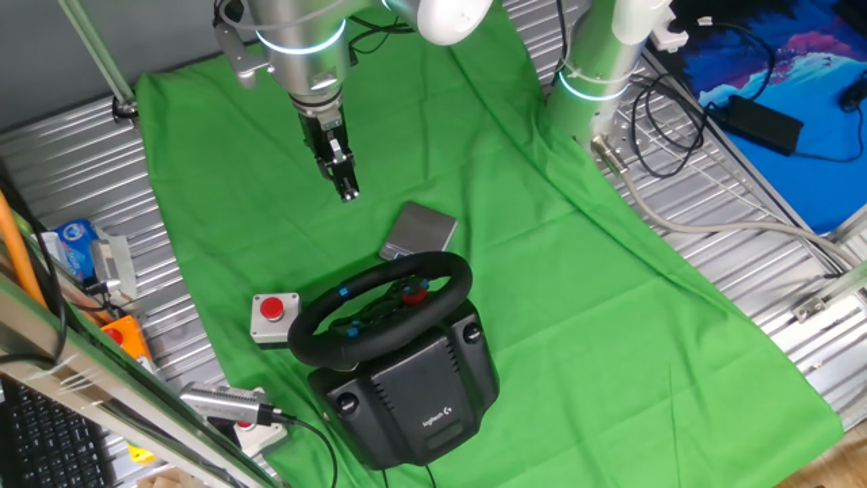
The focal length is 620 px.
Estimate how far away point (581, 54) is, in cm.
101.2
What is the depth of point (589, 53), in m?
0.998
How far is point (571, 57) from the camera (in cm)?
103.8
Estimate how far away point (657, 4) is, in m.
0.906
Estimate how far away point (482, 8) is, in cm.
64.6
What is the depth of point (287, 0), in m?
0.614
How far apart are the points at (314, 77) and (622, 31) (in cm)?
48.9
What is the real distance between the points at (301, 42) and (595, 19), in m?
0.500
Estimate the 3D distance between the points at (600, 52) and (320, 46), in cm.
49.8
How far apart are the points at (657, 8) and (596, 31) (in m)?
0.092
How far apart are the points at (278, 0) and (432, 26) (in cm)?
15.4
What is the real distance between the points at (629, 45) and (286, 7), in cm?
57.3
